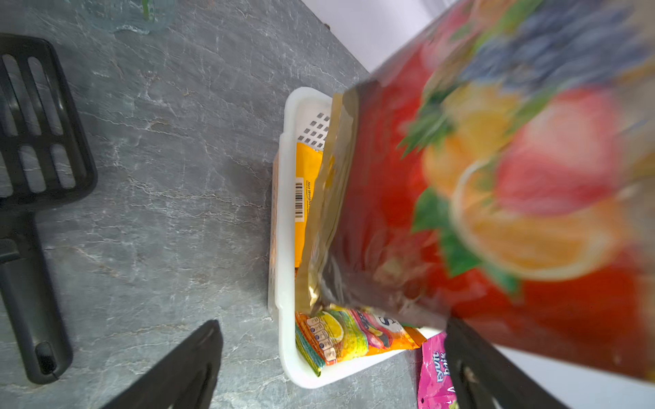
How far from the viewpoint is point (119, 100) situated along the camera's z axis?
0.221 m

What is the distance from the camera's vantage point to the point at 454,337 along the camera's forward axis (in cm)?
8.4

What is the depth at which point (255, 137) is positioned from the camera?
31.1 cm

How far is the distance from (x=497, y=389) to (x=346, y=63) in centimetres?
52.6

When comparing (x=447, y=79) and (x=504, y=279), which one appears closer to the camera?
(x=504, y=279)

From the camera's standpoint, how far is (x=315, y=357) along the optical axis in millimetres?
183

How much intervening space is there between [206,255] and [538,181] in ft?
0.885

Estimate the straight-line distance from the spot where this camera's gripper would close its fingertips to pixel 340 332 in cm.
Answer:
12.9

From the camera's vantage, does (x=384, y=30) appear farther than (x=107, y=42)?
Yes

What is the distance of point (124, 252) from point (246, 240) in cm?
10.9

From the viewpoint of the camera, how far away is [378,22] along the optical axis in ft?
1.485

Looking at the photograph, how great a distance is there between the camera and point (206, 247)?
0.247 metres

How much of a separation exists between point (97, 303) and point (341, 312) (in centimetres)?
20.8

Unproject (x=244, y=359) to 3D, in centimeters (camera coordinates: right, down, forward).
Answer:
(-9.3, 16.2, 25.0)

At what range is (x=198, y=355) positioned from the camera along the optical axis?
0.083 metres

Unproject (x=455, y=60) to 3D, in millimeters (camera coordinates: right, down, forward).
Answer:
(59, -62, 108)

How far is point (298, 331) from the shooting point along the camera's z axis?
204mm

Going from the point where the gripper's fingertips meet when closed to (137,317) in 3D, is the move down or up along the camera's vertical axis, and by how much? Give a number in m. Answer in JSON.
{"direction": "down", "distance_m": 0.045}

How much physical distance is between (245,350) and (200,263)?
10.3 cm

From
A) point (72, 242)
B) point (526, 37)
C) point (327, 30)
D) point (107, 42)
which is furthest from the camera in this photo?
point (327, 30)

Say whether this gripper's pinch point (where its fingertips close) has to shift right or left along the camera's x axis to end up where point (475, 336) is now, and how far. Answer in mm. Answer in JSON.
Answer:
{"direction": "right", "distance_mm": 49}

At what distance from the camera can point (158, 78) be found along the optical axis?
24.7cm

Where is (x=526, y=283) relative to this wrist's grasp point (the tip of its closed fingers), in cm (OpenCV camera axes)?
(6.3, -2.6, -2.2)

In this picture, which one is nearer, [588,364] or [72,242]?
[588,364]

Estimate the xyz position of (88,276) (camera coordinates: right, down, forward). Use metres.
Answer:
(-0.196, 0.057, 0.186)

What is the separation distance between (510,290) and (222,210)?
0.866 ft

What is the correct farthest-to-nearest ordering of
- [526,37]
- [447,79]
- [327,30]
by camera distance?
[327,30], [447,79], [526,37]
